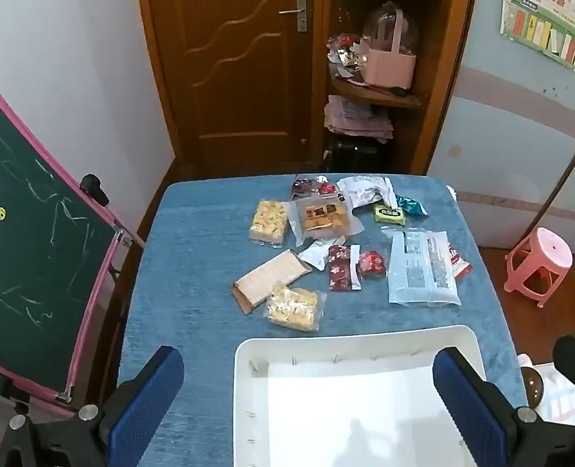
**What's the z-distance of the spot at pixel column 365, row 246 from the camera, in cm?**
53.4

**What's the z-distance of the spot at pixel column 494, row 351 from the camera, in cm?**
38.0

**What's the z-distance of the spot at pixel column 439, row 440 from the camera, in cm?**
30.3

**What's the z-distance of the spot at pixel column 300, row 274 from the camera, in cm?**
49.1

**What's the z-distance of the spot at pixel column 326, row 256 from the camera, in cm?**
50.9

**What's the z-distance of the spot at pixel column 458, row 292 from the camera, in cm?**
46.0

